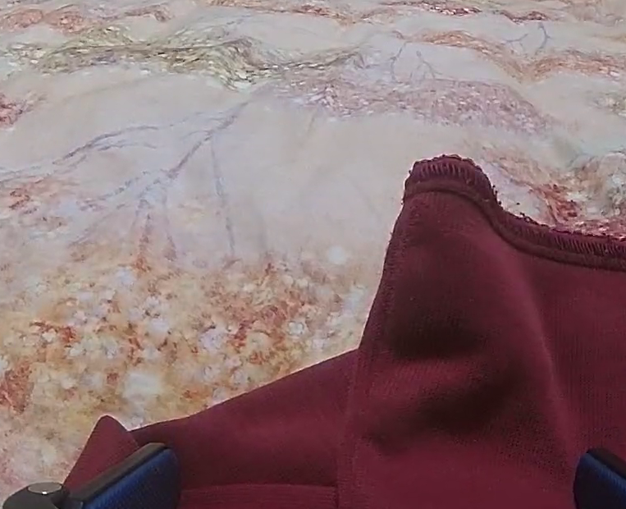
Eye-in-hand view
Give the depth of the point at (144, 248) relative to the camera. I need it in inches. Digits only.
8.6
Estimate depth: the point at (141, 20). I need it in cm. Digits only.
60.9
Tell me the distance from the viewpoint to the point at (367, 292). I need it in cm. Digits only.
20.1
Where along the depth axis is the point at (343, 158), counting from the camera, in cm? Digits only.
29.4
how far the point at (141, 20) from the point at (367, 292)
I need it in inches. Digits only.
20.7
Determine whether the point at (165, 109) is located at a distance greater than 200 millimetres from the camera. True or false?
true
